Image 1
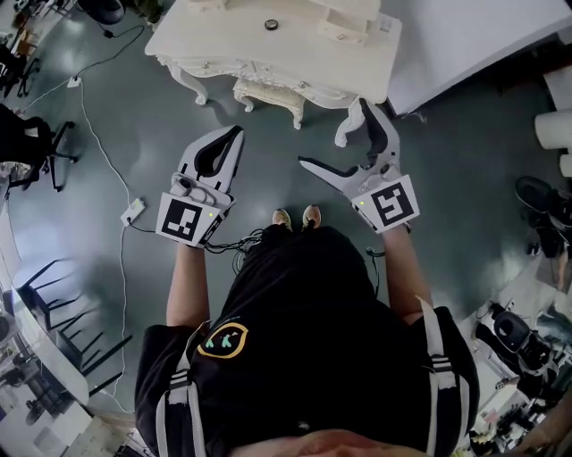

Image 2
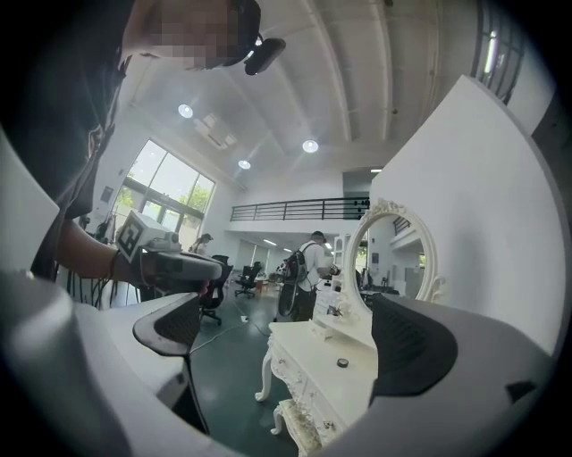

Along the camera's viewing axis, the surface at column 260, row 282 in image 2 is 527 centimetres out.
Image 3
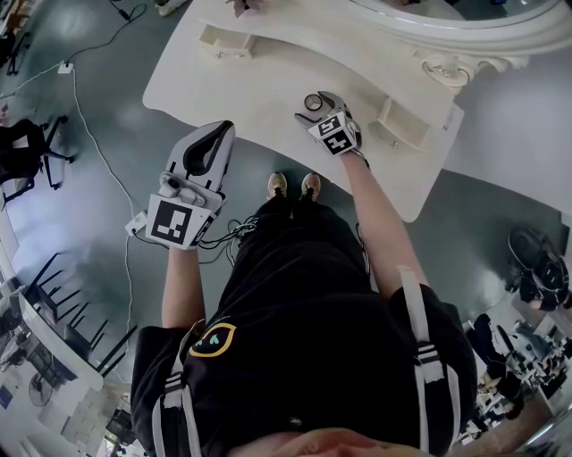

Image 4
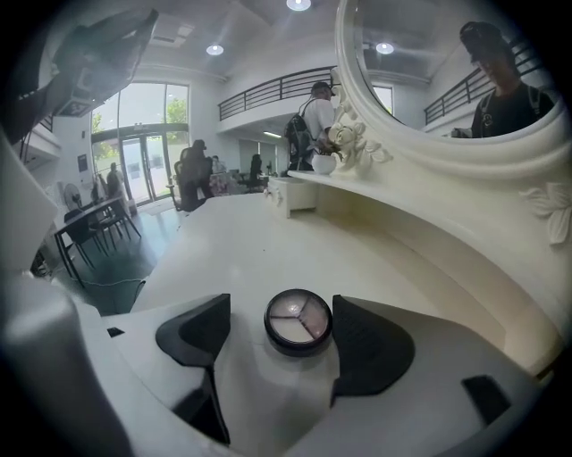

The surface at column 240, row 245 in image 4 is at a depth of 21 centimetres.
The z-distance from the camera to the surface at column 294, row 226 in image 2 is 519 centimetres.
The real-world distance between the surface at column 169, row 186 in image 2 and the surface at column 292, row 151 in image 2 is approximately 512 centimetres.
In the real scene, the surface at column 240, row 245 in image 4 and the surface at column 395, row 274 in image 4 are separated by 23 centimetres, point to point.
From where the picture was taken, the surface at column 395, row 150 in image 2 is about 399 centimetres away.
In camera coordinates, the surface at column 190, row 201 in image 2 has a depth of 491 centimetres.
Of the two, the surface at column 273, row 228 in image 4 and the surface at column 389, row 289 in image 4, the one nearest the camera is the surface at column 389, row 289 in image 4.
